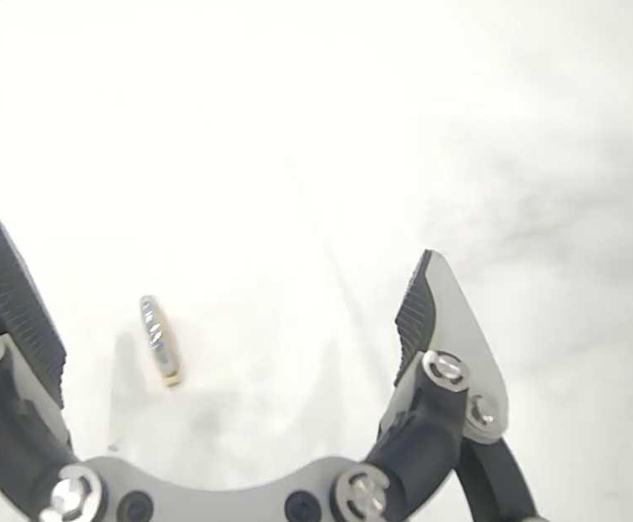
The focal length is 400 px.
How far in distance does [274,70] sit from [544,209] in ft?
0.74

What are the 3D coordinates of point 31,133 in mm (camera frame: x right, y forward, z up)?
(-191, 231, 87)

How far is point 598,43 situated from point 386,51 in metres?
0.23

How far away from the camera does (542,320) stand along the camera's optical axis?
11.55 inches

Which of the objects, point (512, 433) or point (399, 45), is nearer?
point (512, 433)

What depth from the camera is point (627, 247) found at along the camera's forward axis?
1.097ft

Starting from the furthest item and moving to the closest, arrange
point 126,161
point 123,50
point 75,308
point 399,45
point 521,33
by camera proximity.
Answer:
point 521,33 → point 399,45 → point 123,50 → point 126,161 → point 75,308

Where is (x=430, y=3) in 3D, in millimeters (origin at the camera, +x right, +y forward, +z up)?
(105, 375, 236)

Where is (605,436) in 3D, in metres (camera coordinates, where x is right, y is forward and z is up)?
(0.179, 0.284, -0.109)

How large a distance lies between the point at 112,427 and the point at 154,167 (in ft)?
0.53

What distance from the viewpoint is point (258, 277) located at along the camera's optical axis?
9.72 inches

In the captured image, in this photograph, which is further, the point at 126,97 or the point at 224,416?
the point at 126,97

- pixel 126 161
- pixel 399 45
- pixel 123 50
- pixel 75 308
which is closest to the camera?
pixel 75 308

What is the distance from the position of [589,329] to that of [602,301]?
2.5 cm

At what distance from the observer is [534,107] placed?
1.171ft

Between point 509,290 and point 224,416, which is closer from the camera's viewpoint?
point 224,416

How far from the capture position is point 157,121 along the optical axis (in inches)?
10.27

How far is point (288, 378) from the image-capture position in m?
0.23

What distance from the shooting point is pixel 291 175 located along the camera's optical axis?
0.904 feet

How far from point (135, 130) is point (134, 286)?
0.11 meters

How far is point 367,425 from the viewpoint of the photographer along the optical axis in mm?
240

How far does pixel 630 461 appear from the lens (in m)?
0.28

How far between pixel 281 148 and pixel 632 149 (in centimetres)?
30.1
